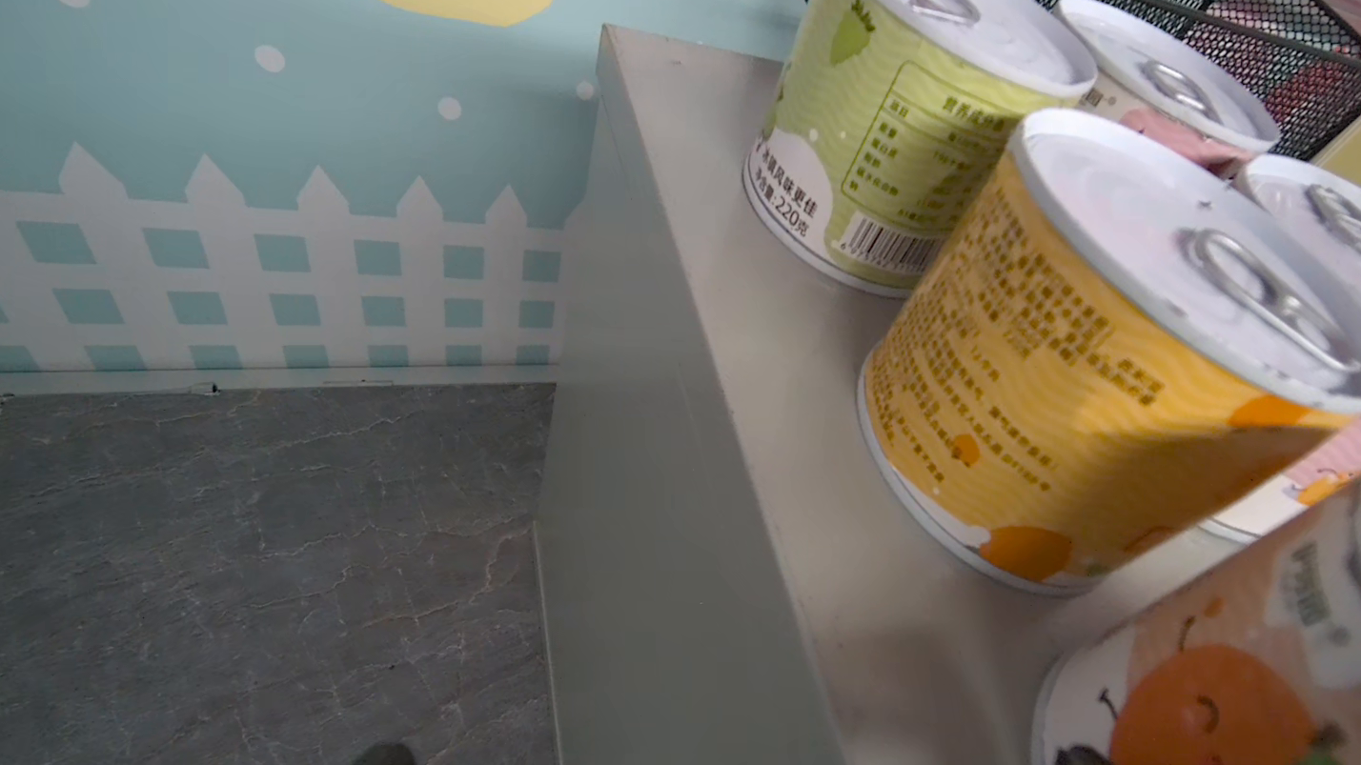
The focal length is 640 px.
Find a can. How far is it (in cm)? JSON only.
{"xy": [1120, 355], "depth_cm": 10.0}
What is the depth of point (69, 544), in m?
0.39
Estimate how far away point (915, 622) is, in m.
0.12
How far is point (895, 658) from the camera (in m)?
0.12
